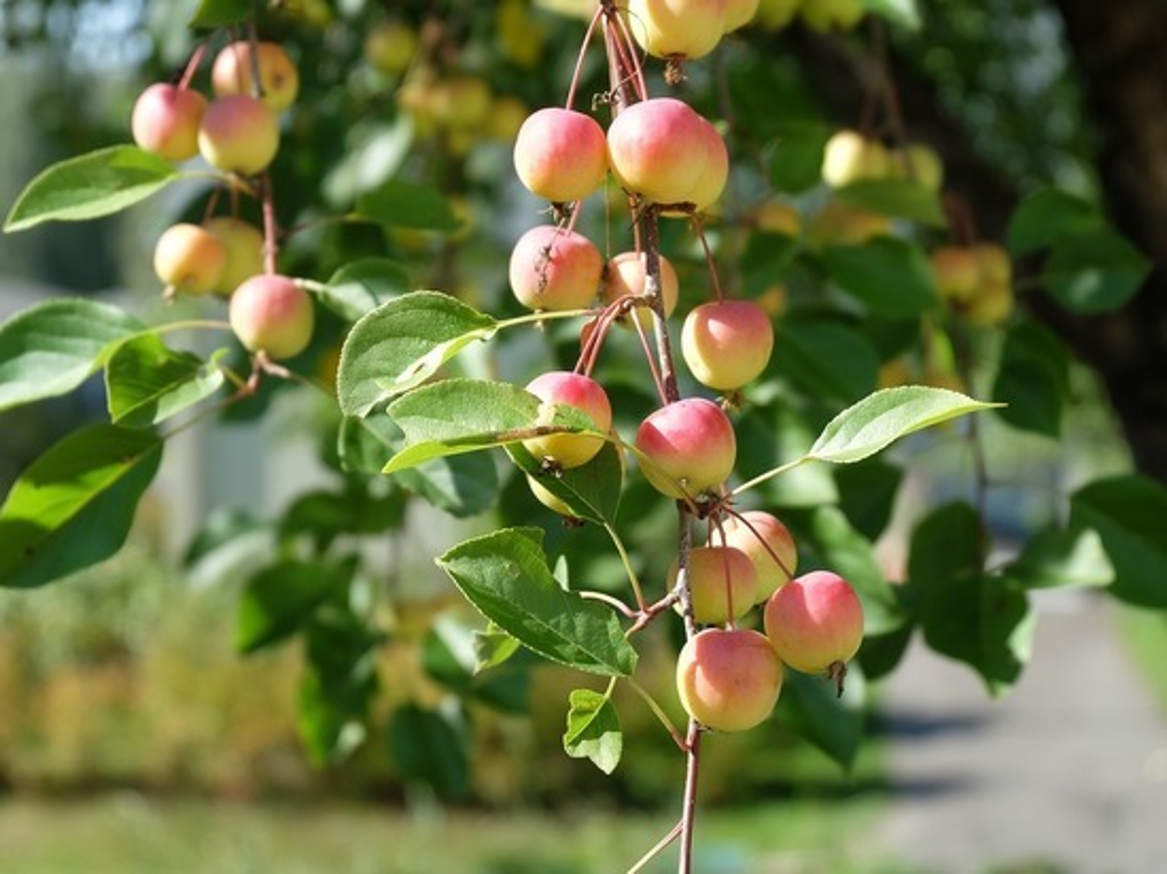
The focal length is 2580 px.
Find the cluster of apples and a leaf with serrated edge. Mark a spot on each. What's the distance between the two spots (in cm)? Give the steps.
Cluster of apples: pixel (684, 425), depth ≈ 69.5 cm
Leaf with serrated edge: pixel (537, 603), depth ≈ 72.0 cm
Gap in the image plane ≈ 6.4 cm
Depth gap = 72.0 - 69.5 = 2.5 cm
Total distance = sqrt(gap in the image plane^2 + depth gap^2) = sqrt(6.4^2 + 2.5^2) = 6.9 cm
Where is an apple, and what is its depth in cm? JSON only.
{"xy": [658, 149], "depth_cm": 70.6}
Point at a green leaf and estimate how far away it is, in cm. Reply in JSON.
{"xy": [472, 418], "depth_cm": 68.4}
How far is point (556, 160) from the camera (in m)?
0.72
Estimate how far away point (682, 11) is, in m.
0.75
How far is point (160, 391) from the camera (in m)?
0.88
